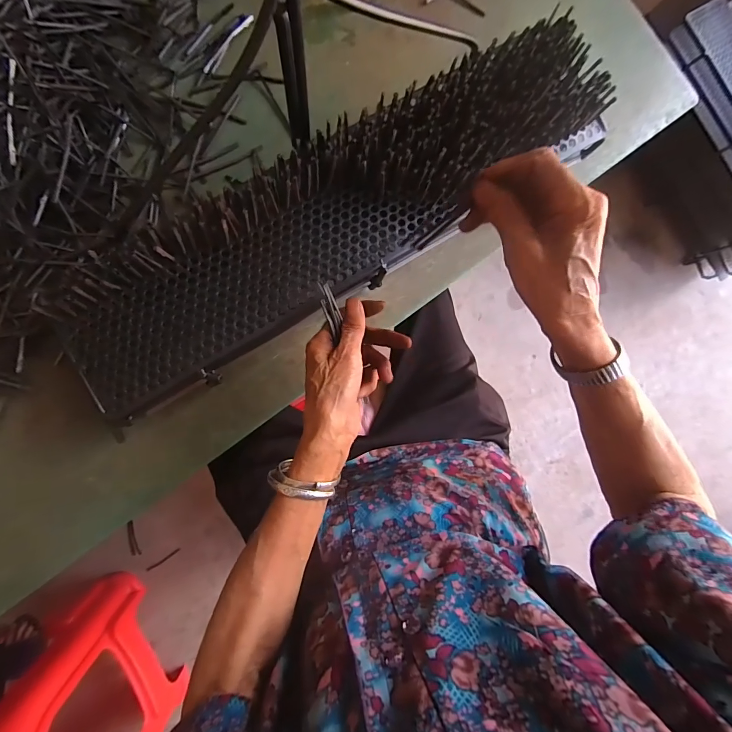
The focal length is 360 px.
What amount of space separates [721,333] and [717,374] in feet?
0.454

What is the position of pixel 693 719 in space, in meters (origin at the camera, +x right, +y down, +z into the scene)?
(0.152, 0.165, 0.183)

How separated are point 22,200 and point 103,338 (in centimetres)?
19.4

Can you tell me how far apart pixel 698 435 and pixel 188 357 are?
1.609m

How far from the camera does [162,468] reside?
42.0cm

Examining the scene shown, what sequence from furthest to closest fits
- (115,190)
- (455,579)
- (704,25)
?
(704,25), (115,190), (455,579)

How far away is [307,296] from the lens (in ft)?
1.167

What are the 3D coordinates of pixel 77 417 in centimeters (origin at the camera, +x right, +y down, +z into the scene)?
(-33.3, 5.8, 39.9)

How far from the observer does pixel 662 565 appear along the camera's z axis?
0.876 ft

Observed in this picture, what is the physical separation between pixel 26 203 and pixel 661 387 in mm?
1656

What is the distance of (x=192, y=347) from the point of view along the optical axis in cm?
33.5

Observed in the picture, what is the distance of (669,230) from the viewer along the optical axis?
1.229 m

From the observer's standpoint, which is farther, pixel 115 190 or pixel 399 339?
pixel 115 190

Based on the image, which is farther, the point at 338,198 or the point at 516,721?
the point at 338,198

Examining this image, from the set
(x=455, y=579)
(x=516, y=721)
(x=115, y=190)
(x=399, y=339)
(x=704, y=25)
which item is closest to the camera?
(x=516, y=721)

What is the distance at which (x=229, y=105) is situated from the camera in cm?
42.6

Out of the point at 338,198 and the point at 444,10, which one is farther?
the point at 444,10

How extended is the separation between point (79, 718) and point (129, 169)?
1433 millimetres

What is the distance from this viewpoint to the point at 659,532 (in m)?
0.293

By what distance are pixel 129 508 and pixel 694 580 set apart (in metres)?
0.511

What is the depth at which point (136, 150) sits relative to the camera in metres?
0.407

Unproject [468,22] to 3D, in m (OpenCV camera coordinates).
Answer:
(0.131, -0.449, 0.467)

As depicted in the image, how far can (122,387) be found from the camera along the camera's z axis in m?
0.330
